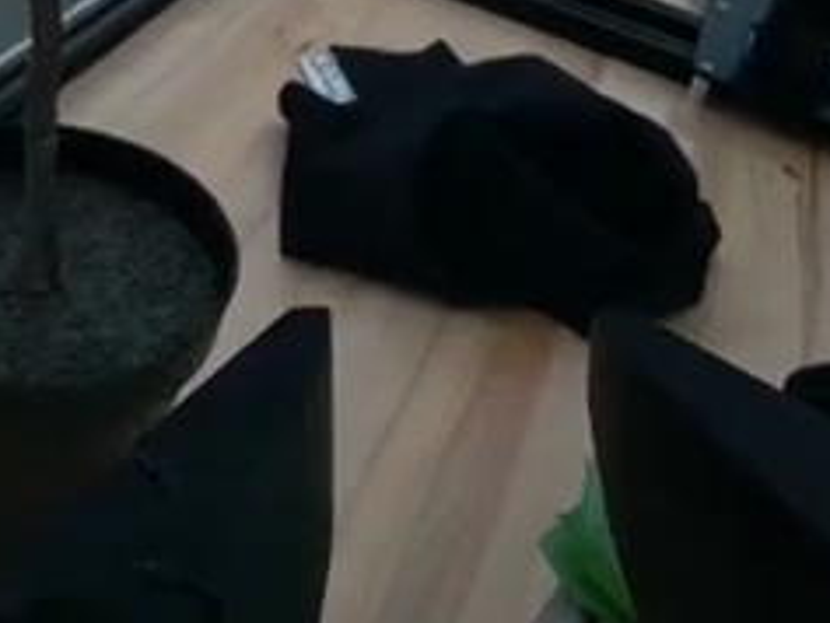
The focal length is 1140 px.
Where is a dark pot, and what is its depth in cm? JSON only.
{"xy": [1, 446], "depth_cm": 31.5}
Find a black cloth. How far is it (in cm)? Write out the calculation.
Location: (485, 187)
Endpoints: (290, 137), (715, 227)
Size in pixels = sqrt((715 - 290)**2 + (227 - 137)**2) = 434 px
Real size ~ 21.1 cm
Distance from the camera = focal length * real size / size in pixels = 1140 * 21.1 / 434 = 55.4 cm
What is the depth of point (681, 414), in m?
0.081
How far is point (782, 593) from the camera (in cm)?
6.8
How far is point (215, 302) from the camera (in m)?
0.351
